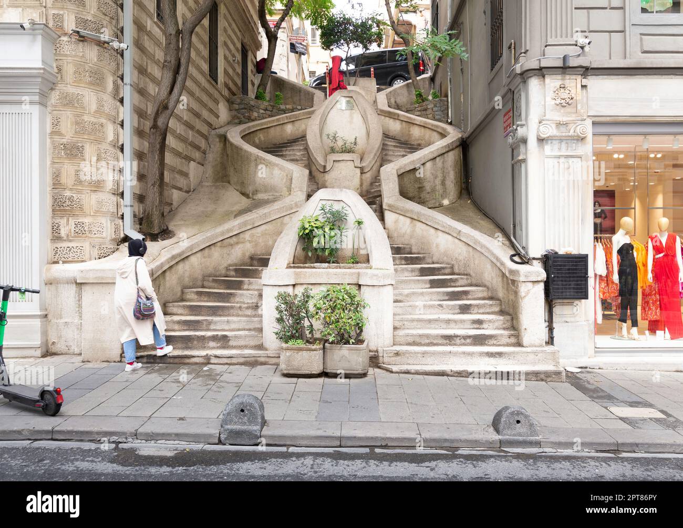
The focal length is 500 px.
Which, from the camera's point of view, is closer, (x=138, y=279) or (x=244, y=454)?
(x=244, y=454)

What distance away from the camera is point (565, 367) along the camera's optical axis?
8.13m

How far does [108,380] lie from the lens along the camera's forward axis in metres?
6.89

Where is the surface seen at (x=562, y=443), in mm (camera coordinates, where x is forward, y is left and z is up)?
(5012, -2229, -1807)

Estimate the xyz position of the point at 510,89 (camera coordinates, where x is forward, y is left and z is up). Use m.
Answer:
(9.32, -3.17, 3.27)

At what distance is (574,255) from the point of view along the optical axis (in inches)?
316

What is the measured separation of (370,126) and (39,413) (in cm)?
1101

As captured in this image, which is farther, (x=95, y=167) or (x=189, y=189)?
(x=189, y=189)

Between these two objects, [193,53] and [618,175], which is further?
[193,53]

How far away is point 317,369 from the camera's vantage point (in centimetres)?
702

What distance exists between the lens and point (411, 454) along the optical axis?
4.83 meters

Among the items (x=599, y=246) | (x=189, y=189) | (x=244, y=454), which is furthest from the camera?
(x=189, y=189)

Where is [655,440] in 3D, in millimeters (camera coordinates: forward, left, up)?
(5098, -3221, -1811)

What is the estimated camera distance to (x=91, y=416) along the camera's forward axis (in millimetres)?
5527

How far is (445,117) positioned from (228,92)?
8037 millimetres

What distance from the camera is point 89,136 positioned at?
344 inches

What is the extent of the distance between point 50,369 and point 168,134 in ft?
22.1

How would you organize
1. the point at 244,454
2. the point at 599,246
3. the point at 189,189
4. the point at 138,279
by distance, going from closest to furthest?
1. the point at 244,454
2. the point at 138,279
3. the point at 599,246
4. the point at 189,189

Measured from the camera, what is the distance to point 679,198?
890 centimetres

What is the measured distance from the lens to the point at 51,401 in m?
5.49

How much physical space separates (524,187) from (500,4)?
15.9 feet

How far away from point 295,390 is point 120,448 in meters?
2.25

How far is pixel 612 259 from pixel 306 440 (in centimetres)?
662
